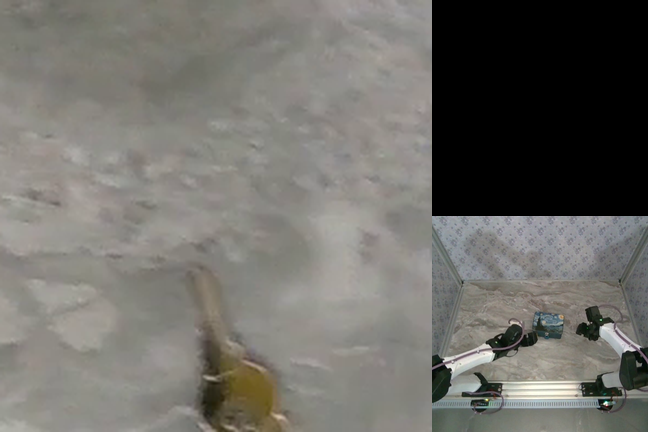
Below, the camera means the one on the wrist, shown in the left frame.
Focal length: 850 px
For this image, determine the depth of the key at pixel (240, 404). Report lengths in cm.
Roughly 15.1cm.
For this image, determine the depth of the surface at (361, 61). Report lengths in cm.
The surface at (361, 61) sits about 14.5cm away.
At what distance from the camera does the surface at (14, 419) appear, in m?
Somewhere near 0.152m.
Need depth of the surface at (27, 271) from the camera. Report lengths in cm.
The surface at (27, 271) sits about 14.9cm away.
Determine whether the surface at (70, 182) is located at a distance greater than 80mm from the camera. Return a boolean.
true
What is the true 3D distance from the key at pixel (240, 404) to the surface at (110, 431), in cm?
About 2.4cm.
